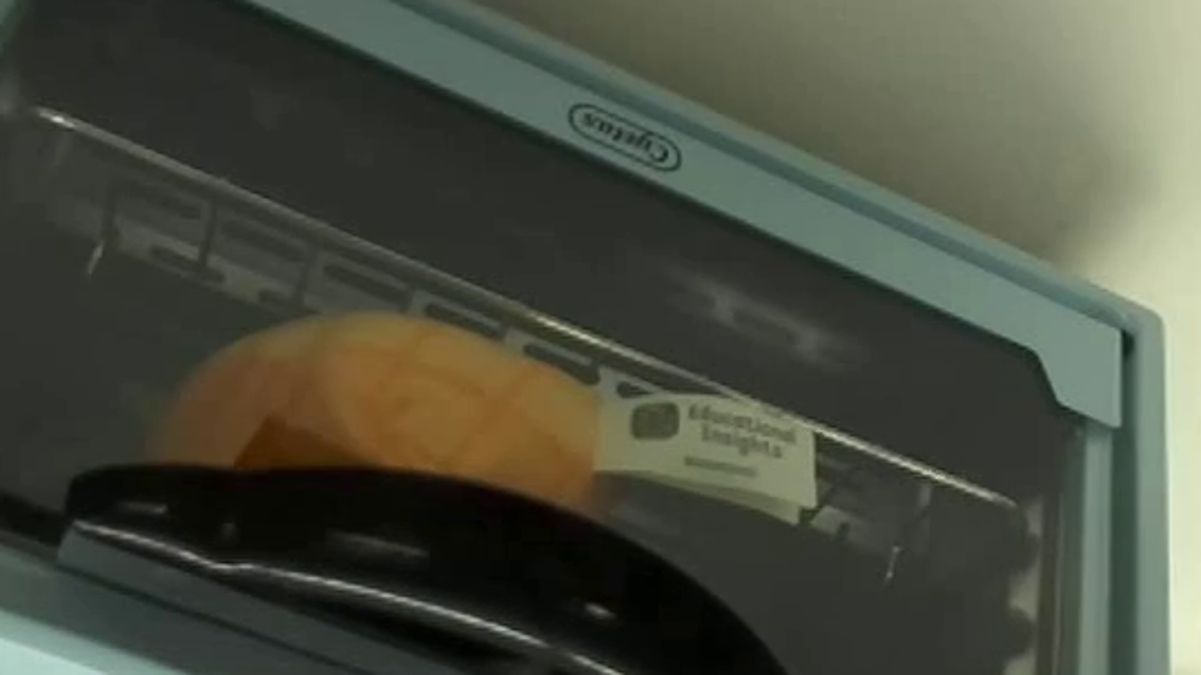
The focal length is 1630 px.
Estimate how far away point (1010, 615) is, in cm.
33.6
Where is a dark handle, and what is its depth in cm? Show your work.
Pixel: (428, 553)
Opposite edges: (471, 646), (521, 496)
Size in the image = sqrt((521 - 471)^2 + (646 - 496)^2) = 158 px
Actual size: about 2.5 cm
Depth = focal length * actual size / size in the image = 1630 * 2.5 / 158 = 25.8 cm
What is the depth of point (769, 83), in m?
0.392
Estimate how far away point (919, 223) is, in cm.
36.9
